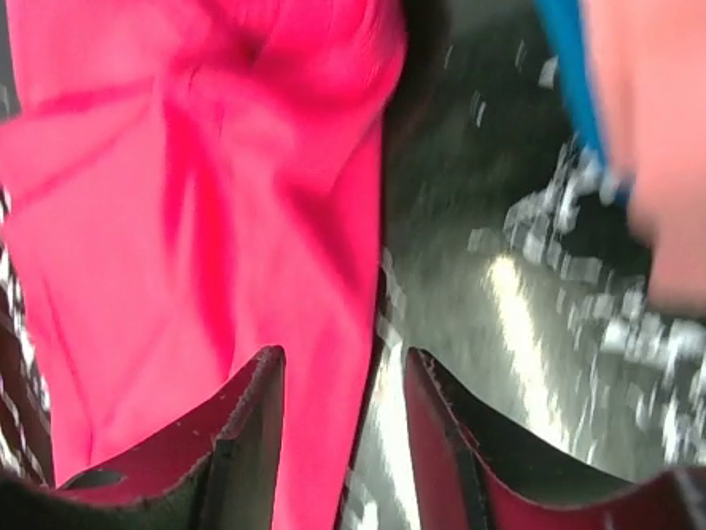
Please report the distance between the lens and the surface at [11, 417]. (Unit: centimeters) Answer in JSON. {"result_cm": 41.8}
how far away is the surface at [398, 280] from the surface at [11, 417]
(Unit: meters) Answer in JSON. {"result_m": 0.338}
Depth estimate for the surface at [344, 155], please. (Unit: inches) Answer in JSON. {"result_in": 7.6}
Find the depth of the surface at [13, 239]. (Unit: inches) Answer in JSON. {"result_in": 12.6}
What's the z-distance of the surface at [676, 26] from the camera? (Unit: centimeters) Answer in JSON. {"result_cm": 10.3}
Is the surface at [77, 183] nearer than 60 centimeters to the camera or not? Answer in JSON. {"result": true}
